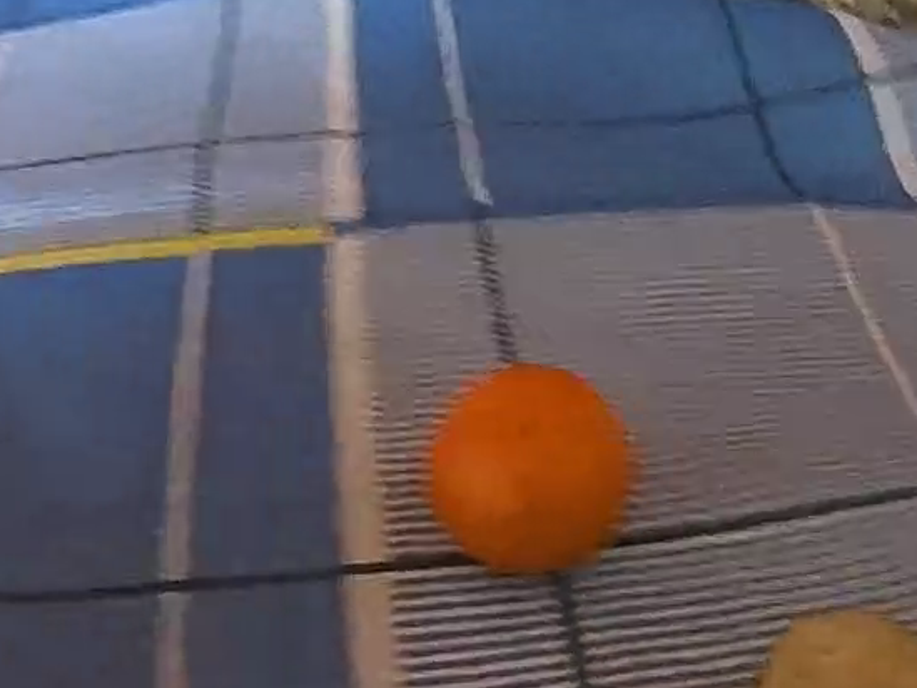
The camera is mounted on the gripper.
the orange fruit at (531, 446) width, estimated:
37 mm
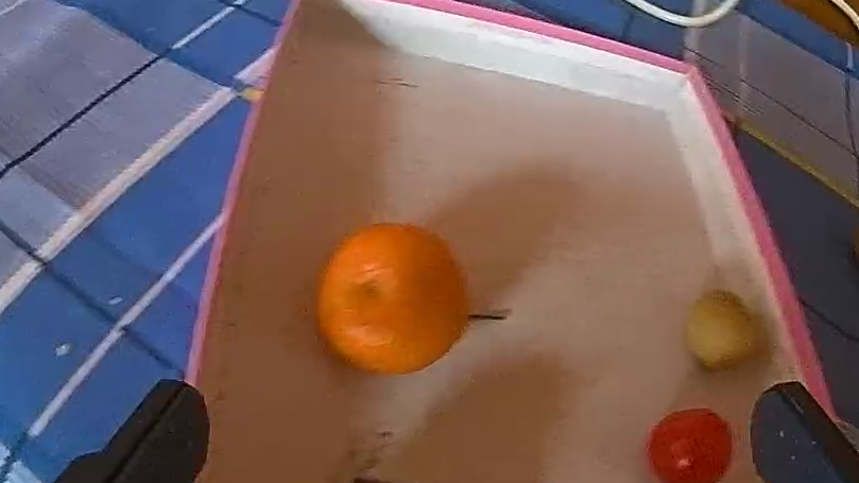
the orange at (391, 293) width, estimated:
40 mm
